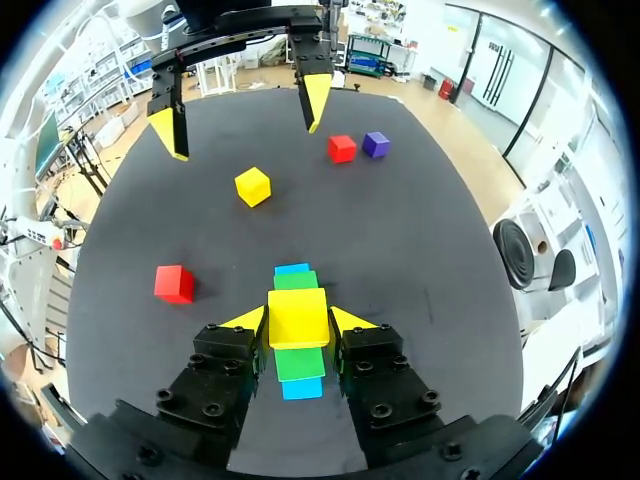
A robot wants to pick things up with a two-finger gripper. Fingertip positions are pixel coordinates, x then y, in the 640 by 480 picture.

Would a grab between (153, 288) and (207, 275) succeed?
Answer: Yes

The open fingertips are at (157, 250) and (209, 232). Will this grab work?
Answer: No

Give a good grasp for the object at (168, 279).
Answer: [[149, 306], [212, 268]]

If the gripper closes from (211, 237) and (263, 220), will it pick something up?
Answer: No

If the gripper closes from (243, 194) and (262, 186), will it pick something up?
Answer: No

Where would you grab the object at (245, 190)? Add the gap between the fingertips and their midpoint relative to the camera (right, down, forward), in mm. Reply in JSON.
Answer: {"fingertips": [[229, 203], [275, 178]], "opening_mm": 67, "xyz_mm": [-65, -52, 253]}

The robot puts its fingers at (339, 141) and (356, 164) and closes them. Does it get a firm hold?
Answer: Yes

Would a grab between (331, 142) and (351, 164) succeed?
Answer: Yes

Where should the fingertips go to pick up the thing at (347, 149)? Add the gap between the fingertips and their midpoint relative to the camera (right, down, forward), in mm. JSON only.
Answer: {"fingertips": [[320, 148], [360, 157]], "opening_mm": 63, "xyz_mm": [52, -122, 303]}

